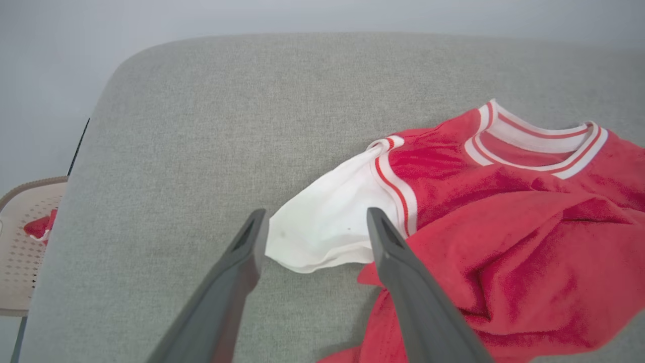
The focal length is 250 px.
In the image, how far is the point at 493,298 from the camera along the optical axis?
0.541 ft

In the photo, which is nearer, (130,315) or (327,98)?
(130,315)

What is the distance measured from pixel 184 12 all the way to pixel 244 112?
298 millimetres

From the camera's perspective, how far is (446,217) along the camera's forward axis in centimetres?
18.5

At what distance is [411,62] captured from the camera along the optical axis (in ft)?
0.971

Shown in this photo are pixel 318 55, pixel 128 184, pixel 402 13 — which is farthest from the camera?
pixel 402 13

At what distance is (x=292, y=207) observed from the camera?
20.6 centimetres

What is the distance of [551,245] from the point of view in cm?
18.2

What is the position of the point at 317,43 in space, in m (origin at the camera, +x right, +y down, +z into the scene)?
(-0.004, -0.162, 0.307)

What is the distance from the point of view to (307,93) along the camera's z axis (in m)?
0.277

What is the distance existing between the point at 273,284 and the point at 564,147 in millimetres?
303

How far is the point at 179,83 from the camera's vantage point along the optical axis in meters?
0.285

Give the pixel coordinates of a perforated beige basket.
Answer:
[20,262]

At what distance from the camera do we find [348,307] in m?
0.202

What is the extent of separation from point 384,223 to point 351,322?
0.144 m

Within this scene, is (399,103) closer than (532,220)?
No

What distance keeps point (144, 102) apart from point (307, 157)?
19.9cm

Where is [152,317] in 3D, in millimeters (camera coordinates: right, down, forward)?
(-133, 114, 192)
